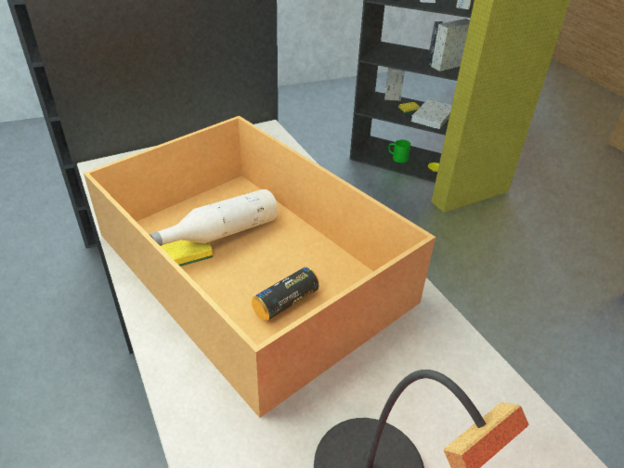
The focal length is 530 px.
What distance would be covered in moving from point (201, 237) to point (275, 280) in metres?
0.177

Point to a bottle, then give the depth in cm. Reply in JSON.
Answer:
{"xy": [222, 218], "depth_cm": 111.3}

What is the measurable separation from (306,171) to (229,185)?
28.1 centimetres

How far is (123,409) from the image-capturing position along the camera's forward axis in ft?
5.869

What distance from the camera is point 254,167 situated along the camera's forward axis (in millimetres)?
1330

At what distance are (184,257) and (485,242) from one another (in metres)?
1.778

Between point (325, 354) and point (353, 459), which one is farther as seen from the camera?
point (325, 354)

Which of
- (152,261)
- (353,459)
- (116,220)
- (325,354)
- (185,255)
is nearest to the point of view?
(353,459)

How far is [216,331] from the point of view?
2.779 ft

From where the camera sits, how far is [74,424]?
1736mm

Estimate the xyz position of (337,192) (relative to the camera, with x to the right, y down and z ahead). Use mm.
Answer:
(52, -86, 1114)

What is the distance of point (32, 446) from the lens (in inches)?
65.83

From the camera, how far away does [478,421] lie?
1.759 feet

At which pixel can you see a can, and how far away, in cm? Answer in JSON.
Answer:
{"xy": [285, 293], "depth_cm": 100.8}

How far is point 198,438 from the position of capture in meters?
0.829

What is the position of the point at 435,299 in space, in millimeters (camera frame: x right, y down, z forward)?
(244, 130, 1080)

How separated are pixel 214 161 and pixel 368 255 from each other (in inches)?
18.18

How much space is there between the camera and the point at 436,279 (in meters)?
2.334

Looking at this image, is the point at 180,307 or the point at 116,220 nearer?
the point at 180,307
